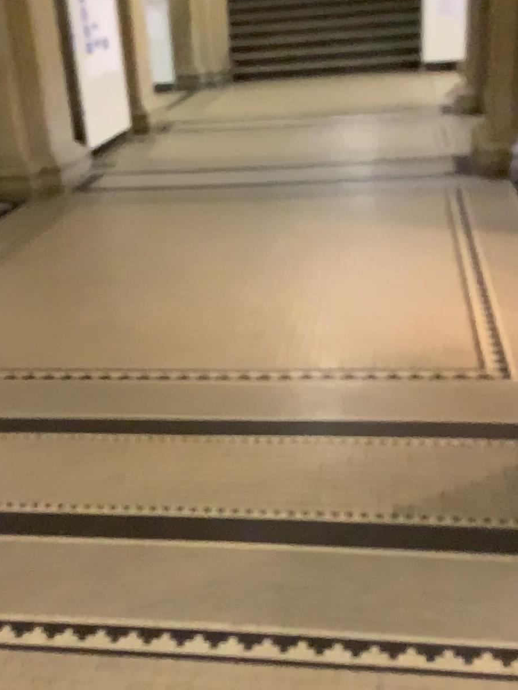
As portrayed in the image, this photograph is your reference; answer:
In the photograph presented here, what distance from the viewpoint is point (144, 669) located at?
199 cm

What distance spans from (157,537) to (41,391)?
112 cm

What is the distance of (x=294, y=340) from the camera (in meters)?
3.72

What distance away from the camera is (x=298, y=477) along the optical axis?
107 inches

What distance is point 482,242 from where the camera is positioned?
4801mm

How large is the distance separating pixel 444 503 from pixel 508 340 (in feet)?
4.10

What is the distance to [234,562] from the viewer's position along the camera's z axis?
7.69ft

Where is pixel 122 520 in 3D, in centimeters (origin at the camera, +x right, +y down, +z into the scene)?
(-39, 50, 255)

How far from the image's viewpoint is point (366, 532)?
243cm

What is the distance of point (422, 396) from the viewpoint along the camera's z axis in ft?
10.5

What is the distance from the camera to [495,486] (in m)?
2.60

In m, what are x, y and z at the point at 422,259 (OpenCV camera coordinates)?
(0.83, -0.44, 4.59)

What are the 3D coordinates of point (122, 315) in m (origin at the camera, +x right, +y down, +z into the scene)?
(-0.63, -0.14, 4.14)

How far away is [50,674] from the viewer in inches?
78.2
